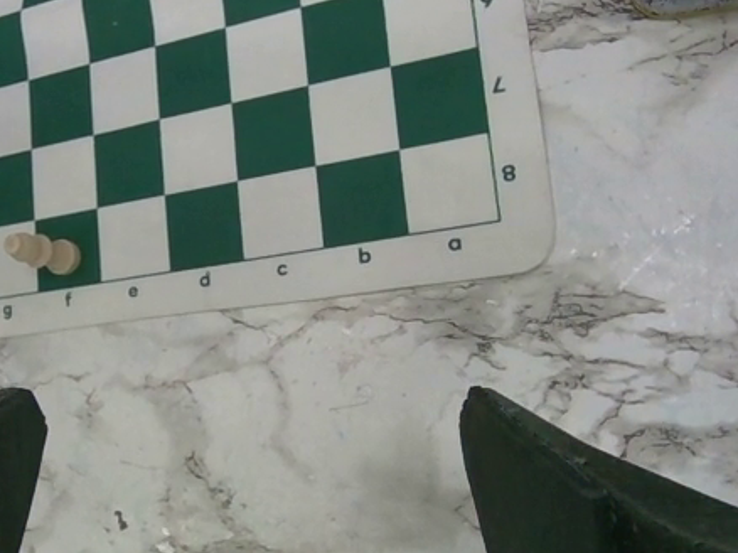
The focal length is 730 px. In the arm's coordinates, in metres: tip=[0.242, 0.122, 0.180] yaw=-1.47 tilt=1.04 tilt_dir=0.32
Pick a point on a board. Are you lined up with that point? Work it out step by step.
Board: at (218, 86)
Spot straight below the gripper: (398, 404)
Gap right in the picture ≈ -0.078 m
Gap up in the picture ≈ 0.147 m
Picture right, in the arm's axes = (cos(yaw), sin(yaw)) = (cos(-1.47), sin(-1.47)) = (0.101, -0.995)
Picture up, in the arm's axes = (-sin(yaw), cos(yaw)) = (0.995, 0.101)
Move = gap right × picture right + gap up × picture up = -0.078 × (0.101, -0.995) + 0.147 × (0.995, 0.101) = (0.138, 0.092) m
Goal = tip + move = (0.242, 0.122) + (0.138, 0.092) = (0.380, 0.214) m
Length of the move = √(0.138² + 0.092²) = 0.166 m
Lined up (within 0.02 m)? 0.166 ≥ 0.02, so no
